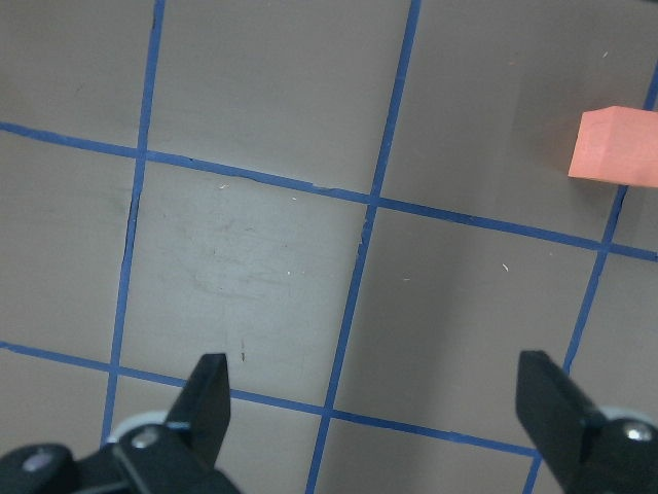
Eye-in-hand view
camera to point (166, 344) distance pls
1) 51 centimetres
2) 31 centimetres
1) 51 centimetres
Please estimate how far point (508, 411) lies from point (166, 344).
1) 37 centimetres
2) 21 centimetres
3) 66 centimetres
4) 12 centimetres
1) 37 centimetres
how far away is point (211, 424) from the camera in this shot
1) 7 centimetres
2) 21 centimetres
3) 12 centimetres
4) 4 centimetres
3) 12 centimetres
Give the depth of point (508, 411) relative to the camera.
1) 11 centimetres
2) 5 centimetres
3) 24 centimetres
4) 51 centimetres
4) 51 centimetres
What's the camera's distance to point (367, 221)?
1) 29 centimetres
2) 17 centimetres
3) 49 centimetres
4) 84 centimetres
3) 49 centimetres
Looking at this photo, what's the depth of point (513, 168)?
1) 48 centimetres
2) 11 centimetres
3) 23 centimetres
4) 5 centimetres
1) 48 centimetres
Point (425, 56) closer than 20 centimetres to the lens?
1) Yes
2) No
2) No
